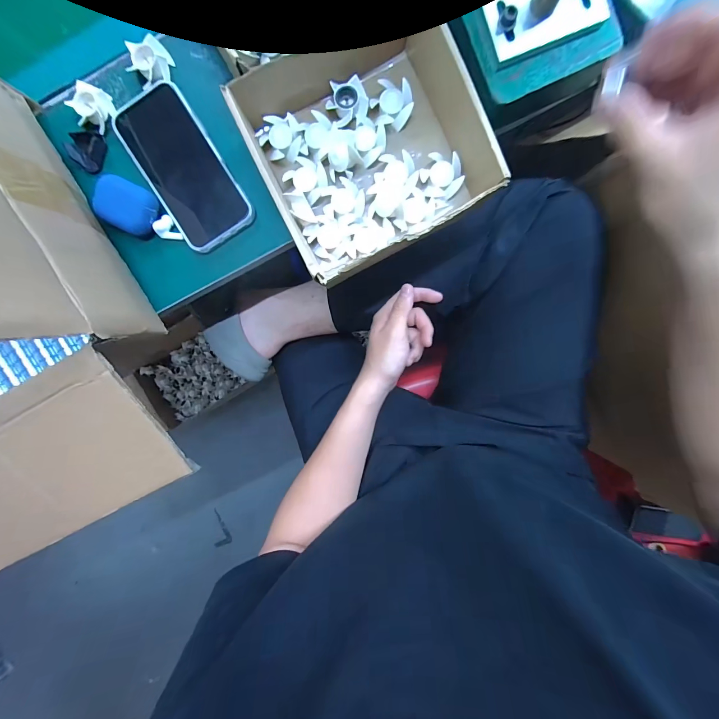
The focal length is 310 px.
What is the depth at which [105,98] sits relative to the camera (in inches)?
13.52

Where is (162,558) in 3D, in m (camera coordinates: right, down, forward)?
(-0.778, 0.787, 1.234)

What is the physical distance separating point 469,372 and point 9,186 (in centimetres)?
52.0

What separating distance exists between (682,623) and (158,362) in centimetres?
117.9

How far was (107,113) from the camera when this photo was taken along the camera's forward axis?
0.345 meters

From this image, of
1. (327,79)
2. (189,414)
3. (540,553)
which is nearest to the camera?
(540,553)

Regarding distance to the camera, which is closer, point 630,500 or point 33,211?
point 33,211

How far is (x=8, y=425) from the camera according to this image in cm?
26.7

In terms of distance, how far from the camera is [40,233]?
9.91 inches

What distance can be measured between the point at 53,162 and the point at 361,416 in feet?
1.345

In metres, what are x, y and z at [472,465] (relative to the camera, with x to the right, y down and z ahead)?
(0.137, 0.128, 0.378)

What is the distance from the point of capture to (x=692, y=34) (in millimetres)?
188

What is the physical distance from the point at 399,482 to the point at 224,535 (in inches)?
42.03

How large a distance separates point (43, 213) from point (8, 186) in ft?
0.079

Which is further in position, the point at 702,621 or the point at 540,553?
the point at 540,553

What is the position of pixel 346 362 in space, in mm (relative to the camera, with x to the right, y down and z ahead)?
(-22, 4, 532)

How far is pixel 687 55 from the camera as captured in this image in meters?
0.195

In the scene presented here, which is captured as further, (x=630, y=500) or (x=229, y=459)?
(x=229, y=459)

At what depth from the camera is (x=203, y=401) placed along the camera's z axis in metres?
1.019

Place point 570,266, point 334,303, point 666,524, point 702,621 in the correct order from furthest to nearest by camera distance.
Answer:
1. point 666,524
2. point 334,303
3. point 570,266
4. point 702,621

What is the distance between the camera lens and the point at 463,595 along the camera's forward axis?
0.236 m

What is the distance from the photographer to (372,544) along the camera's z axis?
32.3cm

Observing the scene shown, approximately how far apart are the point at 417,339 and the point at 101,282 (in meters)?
0.345
